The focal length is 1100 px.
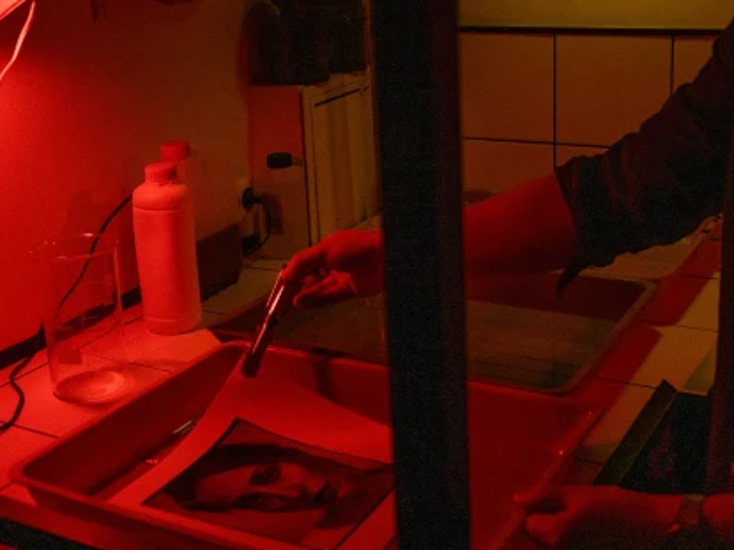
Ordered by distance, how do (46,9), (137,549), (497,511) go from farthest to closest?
(46,9)
(497,511)
(137,549)

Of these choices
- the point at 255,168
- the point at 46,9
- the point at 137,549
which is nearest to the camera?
the point at 137,549

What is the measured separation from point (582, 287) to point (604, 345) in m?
0.32

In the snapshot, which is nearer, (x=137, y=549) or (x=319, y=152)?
(x=137, y=549)

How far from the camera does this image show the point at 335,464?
120cm

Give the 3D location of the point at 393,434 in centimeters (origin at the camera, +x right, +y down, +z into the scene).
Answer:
(1, 9, 62)

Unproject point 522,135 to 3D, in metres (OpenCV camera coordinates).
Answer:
(0.30, -0.27, 2.12)

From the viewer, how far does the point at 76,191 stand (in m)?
1.57

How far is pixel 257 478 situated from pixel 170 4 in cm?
84

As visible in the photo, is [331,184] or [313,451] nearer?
[313,451]

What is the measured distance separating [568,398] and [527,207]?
0.22 meters

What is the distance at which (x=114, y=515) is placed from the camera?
3.42 ft

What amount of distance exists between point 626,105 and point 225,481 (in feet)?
3.78

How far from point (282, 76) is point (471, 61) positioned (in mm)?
459

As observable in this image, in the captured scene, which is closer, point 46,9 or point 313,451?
point 313,451

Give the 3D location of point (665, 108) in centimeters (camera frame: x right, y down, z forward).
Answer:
(33, -18, 119)

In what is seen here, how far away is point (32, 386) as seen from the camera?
1411mm

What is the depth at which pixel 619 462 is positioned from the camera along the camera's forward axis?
1143 mm

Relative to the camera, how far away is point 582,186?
1.21 metres

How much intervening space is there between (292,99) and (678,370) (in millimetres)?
846

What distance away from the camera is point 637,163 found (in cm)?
118

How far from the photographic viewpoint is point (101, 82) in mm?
1581

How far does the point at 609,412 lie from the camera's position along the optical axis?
1241mm
